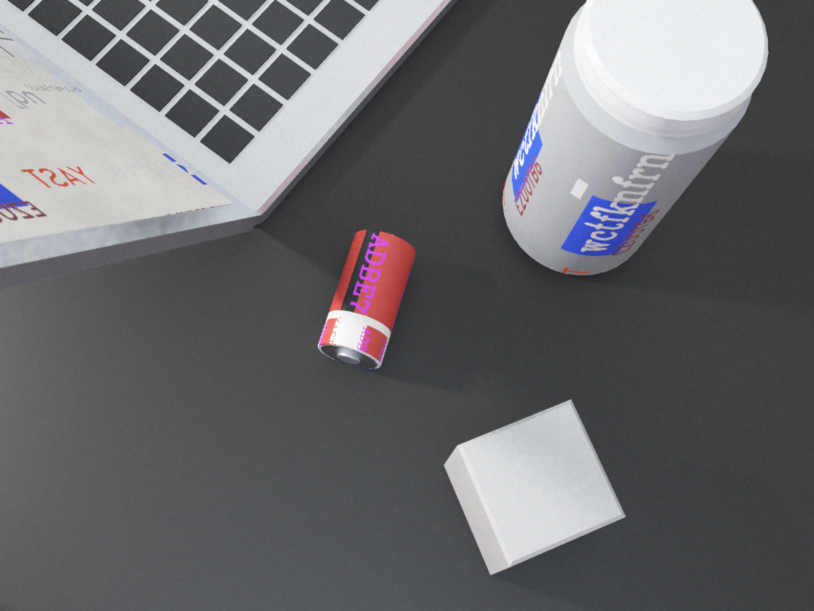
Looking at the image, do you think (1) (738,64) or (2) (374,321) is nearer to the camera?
(1) (738,64)

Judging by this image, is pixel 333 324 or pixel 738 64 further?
pixel 333 324

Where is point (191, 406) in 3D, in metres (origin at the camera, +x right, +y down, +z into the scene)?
(-0.085, 0.040, 0.416)

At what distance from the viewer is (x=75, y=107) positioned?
410 millimetres

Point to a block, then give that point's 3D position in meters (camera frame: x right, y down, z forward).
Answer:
[532, 486], at (0.044, 0.064, 0.371)

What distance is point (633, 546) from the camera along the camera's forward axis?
0.413m

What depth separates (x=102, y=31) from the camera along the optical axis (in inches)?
17.71

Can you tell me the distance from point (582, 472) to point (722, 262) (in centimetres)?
13.4

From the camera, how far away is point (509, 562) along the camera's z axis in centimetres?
36.4

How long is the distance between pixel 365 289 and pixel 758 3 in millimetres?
243

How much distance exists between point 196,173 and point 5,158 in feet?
0.352

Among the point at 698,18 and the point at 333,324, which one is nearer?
the point at 698,18

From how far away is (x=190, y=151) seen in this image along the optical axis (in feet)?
1.434

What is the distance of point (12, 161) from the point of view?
332mm

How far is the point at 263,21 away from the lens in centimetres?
45.7

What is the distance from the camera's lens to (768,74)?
485 mm

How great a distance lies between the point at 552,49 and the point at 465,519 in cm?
21.6

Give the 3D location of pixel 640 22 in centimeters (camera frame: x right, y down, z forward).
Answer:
(7.2, -8.7, 32.3)
